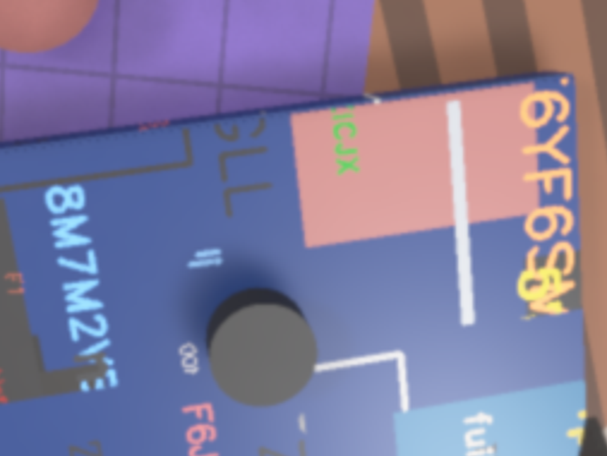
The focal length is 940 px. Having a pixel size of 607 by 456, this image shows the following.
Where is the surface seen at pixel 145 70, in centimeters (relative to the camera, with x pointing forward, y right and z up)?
(27.8, -4.6, 4.6)

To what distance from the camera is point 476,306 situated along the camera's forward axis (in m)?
0.291

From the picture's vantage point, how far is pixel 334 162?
274 mm

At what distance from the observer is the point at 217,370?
26.4 cm

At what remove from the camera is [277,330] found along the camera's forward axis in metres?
0.264

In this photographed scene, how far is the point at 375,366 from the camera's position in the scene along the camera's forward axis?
0.953 feet

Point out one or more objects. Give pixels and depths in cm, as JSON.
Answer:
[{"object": "cap", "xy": [260, 346], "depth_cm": 26.5}, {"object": "book", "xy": [118, 392], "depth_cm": 27.9}]

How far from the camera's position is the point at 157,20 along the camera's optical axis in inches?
10.83

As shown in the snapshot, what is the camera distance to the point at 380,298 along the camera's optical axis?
28.6cm

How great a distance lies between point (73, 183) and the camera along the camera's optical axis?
26.3 centimetres

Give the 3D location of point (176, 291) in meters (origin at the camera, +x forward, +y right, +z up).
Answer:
(0.275, -0.037, -0.019)
